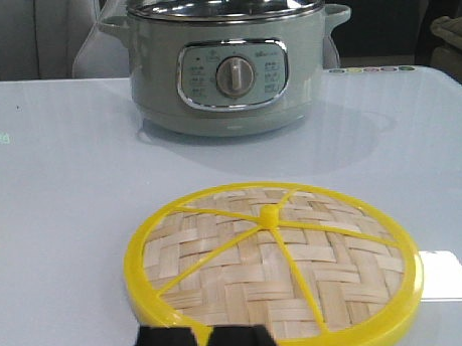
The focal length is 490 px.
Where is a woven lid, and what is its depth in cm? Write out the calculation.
Location: (272, 264)
Endpoints: (135, 231), (415, 310)
Size in the image = sqrt((415 - 135)**2 + (310 - 231)**2) = 291 px
True size ~ 21.7 cm
Depth = focal length * true size / size in the image = 490 * 21.7 / 291 = 36.5 cm
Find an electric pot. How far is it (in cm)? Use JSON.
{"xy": [224, 66], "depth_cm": 53.4}
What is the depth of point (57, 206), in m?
0.496
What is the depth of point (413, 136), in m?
0.605
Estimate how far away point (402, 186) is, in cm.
50.2
